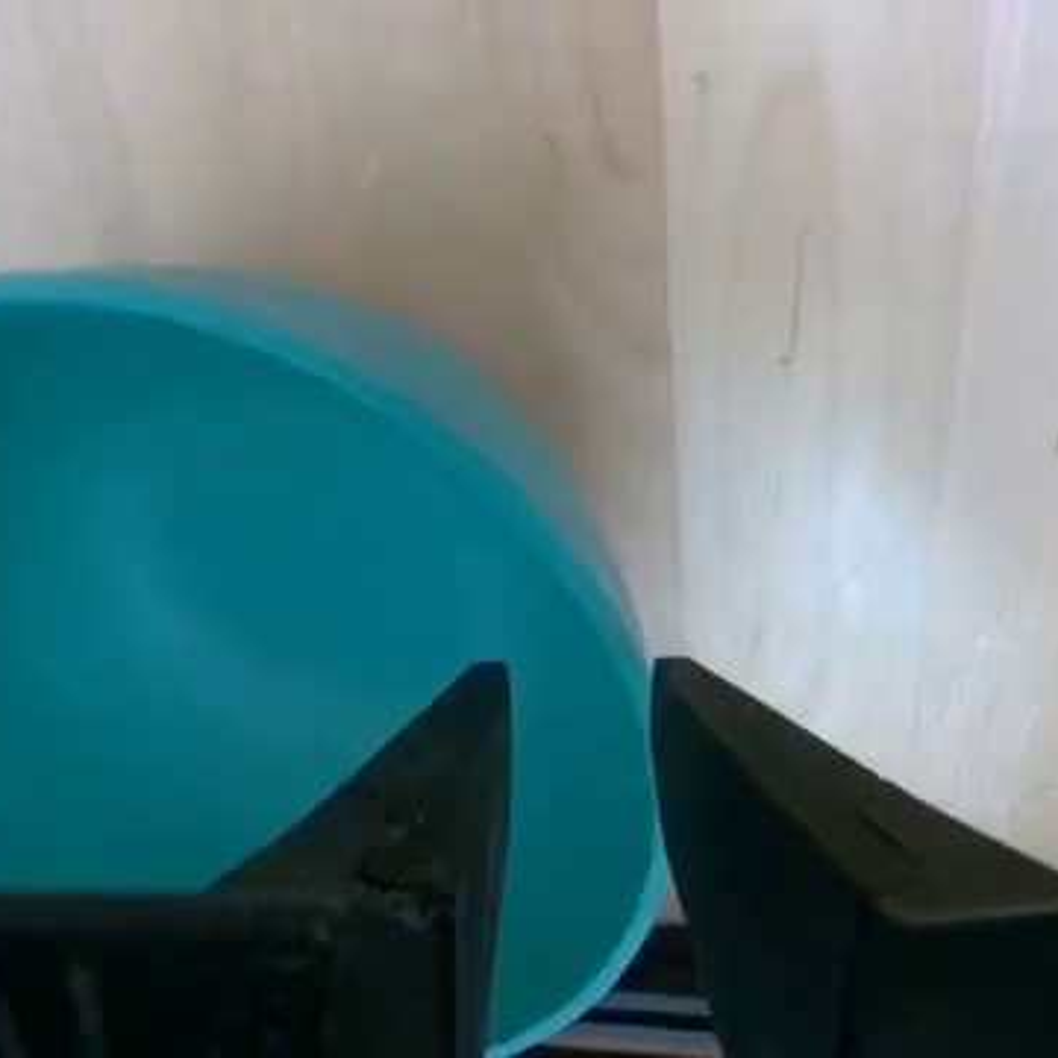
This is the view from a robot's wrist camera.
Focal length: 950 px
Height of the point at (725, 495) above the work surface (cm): 0.0
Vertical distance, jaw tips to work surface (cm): 7.9
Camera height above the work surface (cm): 16.6
